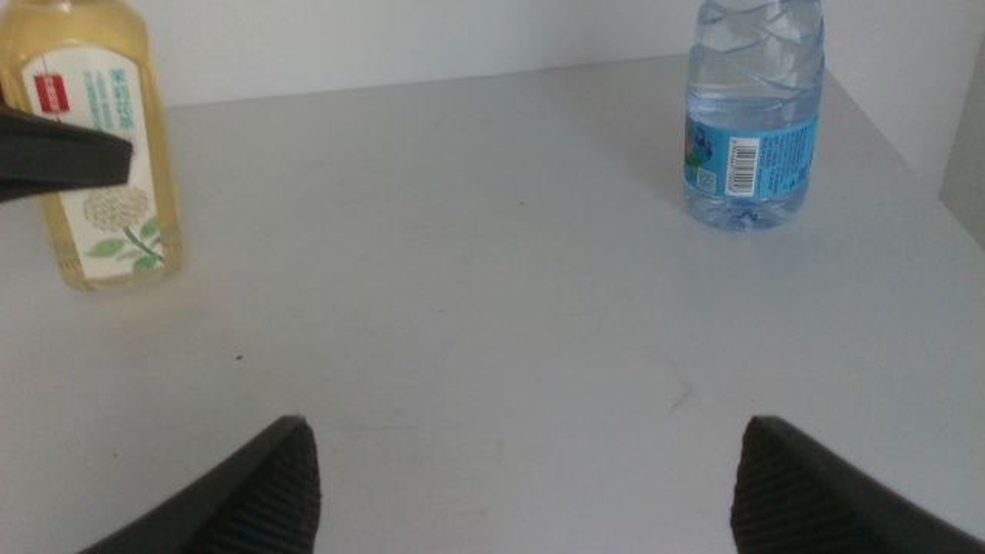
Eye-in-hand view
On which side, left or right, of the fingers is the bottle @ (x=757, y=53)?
right
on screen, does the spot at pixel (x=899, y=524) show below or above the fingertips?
below
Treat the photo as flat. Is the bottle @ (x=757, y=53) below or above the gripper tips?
above
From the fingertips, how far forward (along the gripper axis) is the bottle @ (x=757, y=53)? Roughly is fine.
24cm
